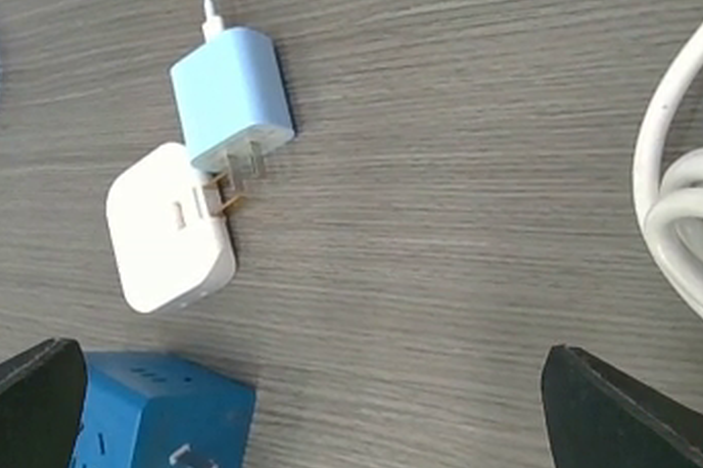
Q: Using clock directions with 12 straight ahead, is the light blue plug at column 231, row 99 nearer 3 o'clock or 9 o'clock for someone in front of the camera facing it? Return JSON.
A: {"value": "3 o'clock"}
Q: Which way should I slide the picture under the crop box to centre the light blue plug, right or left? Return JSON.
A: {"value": "right"}
